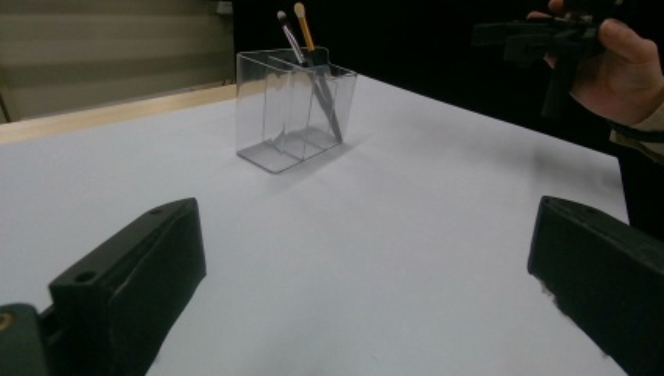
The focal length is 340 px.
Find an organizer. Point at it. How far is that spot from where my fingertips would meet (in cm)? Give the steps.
Where the fingertips would meet: at (363, 207), depth ≈ 11.2 cm
Organizer: at (293, 97), depth ≈ 29.6 cm
Forward = object depth - fingertip depth = 29.6 - 11.2 = 18.4 cm
Right of the fingertips ≈ -4.3 cm
Down from the fingertips ≈ -8.5 cm
Total distance = √(forward² + right² + down²) = √(18.4² + (-4.3)² + (-8.5)²) = 20.7 cm
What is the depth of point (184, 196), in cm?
28.0
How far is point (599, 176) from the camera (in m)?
0.462
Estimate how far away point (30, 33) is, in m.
1.126
